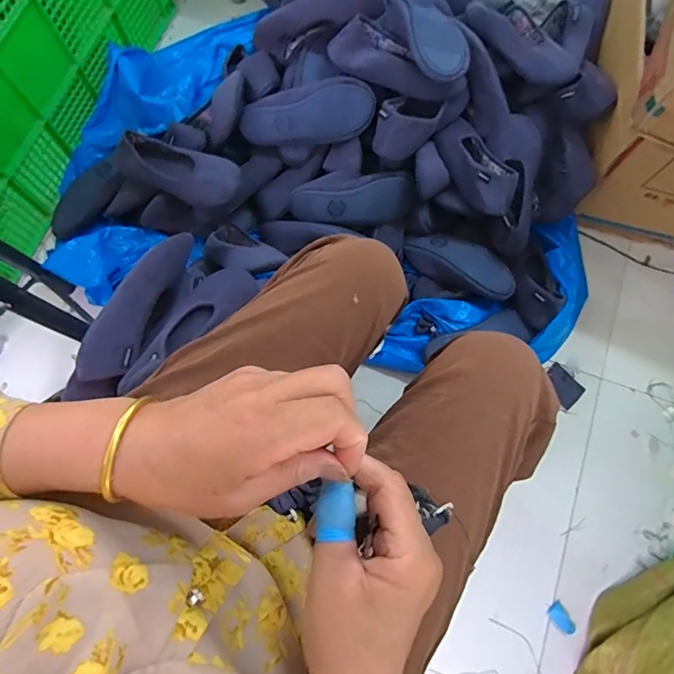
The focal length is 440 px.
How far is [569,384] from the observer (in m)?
0.905

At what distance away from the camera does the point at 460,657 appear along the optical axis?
0.788 m

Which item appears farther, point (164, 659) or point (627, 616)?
point (627, 616)

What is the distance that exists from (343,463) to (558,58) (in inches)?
37.48

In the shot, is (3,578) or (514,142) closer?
(3,578)

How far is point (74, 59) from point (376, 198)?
2.299 feet

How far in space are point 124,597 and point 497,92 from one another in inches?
37.77

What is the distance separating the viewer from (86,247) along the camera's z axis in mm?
852

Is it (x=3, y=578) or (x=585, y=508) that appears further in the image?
(x=585, y=508)

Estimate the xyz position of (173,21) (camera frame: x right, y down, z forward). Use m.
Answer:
(-0.431, -0.830, 1.147)

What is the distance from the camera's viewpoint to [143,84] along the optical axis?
3.220 ft

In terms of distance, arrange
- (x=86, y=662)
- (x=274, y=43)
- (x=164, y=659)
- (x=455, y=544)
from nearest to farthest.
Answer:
1. (x=86, y=662)
2. (x=164, y=659)
3. (x=455, y=544)
4. (x=274, y=43)

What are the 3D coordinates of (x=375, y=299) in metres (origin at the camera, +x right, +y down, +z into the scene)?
(0.039, -0.038, 0.450)

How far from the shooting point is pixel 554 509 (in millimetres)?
860

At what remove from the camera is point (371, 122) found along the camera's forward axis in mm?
853

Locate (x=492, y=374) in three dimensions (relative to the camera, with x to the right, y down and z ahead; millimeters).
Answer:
(143, 34, 413)

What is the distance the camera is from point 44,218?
3.231 ft

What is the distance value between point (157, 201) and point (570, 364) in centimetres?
90.0

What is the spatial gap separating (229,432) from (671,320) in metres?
1.076

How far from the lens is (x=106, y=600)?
0.190m

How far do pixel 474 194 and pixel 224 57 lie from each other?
713 millimetres

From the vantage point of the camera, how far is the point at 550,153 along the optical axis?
0.911 metres

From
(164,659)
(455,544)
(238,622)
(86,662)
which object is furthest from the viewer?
(455,544)
